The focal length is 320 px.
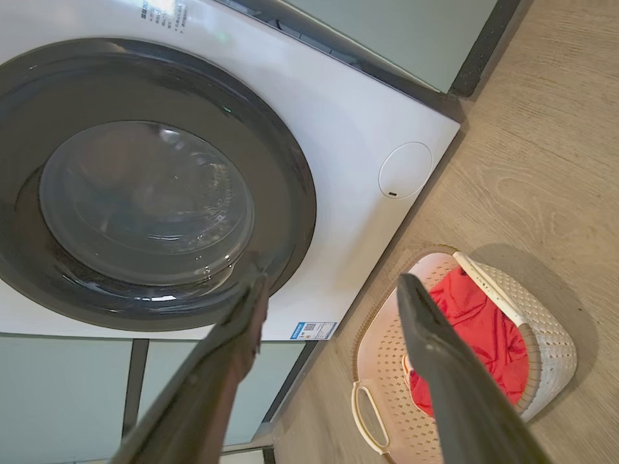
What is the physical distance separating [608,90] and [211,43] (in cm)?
51.9

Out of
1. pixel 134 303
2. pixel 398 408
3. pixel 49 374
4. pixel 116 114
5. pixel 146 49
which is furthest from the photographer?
pixel 49 374

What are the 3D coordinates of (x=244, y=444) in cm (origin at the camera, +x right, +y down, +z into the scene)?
(-22.9, 74.3, 111.7)

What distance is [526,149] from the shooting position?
476 millimetres

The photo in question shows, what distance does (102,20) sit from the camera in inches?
14.30

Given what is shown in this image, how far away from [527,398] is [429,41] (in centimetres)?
49.6

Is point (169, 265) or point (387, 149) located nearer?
point (387, 149)

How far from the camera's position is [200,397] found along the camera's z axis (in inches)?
3.05

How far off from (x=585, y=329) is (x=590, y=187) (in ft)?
0.601

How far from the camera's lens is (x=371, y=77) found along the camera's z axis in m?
0.480

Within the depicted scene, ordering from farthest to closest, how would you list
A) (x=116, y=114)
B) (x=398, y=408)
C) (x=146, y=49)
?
(x=398, y=408), (x=116, y=114), (x=146, y=49)

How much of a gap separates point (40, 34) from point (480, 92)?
662mm

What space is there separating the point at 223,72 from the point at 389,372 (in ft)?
1.701

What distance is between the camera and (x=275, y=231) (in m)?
0.554

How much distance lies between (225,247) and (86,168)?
240 millimetres

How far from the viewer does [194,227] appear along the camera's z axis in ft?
1.877

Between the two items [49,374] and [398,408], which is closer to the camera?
[398,408]

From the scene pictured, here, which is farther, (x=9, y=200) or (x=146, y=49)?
(x=9, y=200)

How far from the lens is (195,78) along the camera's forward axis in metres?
0.386

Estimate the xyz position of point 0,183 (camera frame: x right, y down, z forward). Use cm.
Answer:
(-39.2, -6.1, 41.1)

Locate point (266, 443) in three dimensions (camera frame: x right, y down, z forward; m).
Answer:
(-0.154, 0.756, 1.141)

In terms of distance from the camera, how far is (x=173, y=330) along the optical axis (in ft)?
2.057

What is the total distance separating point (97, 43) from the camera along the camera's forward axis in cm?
36.0
